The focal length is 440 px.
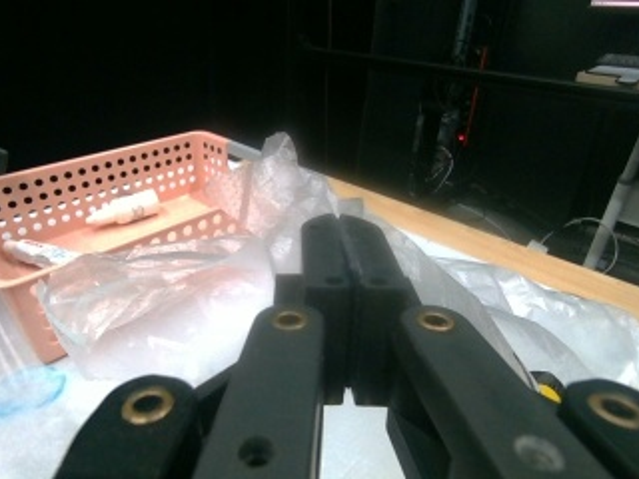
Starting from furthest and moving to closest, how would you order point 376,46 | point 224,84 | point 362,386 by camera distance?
point 224,84
point 376,46
point 362,386

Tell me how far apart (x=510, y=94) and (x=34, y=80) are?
1707mm

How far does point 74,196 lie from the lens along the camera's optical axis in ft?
1.560

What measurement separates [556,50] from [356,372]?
6.694ft

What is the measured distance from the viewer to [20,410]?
28.4cm

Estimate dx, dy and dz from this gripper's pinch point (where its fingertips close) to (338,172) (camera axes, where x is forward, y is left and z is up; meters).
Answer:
(1.473, -0.063, 0.250)

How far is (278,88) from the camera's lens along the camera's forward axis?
1530 millimetres

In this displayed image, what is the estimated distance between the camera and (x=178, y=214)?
20.93 inches

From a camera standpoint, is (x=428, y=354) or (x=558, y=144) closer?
(x=428, y=354)

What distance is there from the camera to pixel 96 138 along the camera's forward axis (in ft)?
4.043

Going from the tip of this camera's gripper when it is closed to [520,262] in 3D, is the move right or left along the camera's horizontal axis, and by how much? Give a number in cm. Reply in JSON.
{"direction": "right", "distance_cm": 21.8}

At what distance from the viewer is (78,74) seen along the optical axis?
1.129 m

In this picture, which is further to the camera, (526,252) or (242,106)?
(242,106)

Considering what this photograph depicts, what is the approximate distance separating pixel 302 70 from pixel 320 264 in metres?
1.544

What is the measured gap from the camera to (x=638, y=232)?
1526 millimetres

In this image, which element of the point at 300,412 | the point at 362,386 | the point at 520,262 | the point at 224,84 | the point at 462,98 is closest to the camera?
the point at 300,412

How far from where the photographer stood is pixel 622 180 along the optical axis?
143.0 centimetres

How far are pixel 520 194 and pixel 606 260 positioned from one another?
16.88 inches

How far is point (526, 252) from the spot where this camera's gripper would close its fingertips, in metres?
0.464

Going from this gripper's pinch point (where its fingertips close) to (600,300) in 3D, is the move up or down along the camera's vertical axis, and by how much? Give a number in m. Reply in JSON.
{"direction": "down", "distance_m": 0.053}

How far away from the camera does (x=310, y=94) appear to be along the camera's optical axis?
5.038ft

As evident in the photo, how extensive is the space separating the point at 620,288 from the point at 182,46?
1.336 m

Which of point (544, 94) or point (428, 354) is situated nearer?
point (428, 354)

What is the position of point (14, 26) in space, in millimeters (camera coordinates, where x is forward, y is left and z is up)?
(980, 713, 498)

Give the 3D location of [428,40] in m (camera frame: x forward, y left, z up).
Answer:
(1.586, -0.393, 0.722)

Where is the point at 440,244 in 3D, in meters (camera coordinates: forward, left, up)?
(0.513, -0.140, -0.006)

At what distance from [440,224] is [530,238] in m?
1.424
